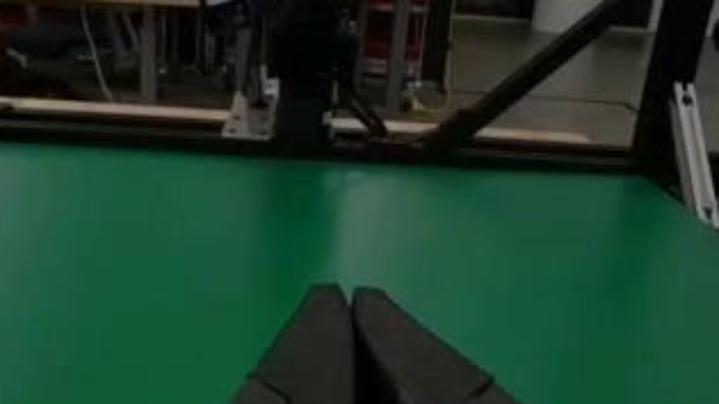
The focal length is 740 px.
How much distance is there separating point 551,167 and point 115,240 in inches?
19.26

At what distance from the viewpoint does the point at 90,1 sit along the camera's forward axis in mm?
2818

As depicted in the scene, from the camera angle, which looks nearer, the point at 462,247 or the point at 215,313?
the point at 215,313

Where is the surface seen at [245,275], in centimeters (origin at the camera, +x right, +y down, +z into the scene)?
(-8.4, 5.3, 53.6)

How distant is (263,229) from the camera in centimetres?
61.4

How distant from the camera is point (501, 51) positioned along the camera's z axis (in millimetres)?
4809

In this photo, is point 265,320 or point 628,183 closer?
point 265,320

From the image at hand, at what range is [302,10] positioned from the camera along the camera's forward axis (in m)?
0.57

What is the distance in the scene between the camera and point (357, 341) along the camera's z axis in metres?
0.09

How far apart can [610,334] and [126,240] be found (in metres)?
0.36

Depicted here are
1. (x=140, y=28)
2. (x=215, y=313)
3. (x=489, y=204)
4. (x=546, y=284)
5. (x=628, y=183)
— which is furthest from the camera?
(x=140, y=28)

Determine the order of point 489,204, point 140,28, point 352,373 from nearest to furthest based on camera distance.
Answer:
point 352,373 < point 489,204 < point 140,28

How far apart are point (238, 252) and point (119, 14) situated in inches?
121.20

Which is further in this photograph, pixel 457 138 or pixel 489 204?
pixel 457 138

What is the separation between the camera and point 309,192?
0.71m

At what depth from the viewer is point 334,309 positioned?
98mm

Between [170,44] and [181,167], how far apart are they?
288.0cm

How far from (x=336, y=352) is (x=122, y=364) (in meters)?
0.37

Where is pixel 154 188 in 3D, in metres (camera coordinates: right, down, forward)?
(-0.192, -0.013, 0.674)

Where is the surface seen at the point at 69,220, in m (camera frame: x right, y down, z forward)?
(-0.239, 0.015, 0.591)

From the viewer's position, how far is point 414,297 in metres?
0.53

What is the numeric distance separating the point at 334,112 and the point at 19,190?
342mm

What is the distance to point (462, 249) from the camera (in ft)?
2.01
